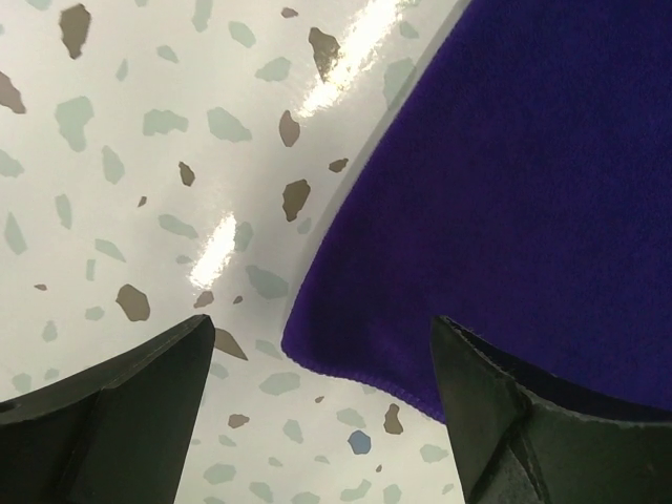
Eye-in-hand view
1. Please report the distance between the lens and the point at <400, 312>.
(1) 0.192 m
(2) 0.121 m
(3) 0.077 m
(1)
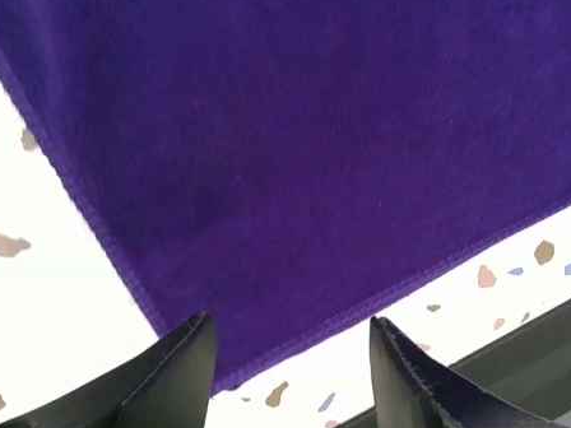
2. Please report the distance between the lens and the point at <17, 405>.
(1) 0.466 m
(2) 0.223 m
(2)
